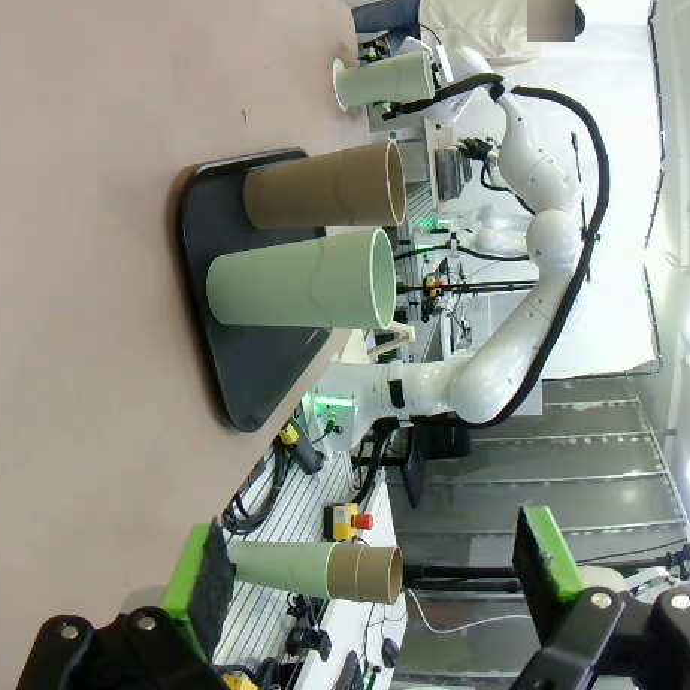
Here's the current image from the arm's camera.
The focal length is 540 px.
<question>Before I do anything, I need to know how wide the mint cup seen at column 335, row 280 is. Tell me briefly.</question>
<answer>I'd say 2.7 in.</answer>
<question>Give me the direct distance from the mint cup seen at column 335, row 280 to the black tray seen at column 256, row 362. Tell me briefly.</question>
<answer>That's roughly 8.7 in.</answer>
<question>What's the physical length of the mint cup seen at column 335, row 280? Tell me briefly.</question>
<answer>About 6.5 in, I think.</answer>
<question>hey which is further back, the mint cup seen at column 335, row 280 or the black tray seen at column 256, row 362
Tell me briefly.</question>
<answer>the black tray</answer>
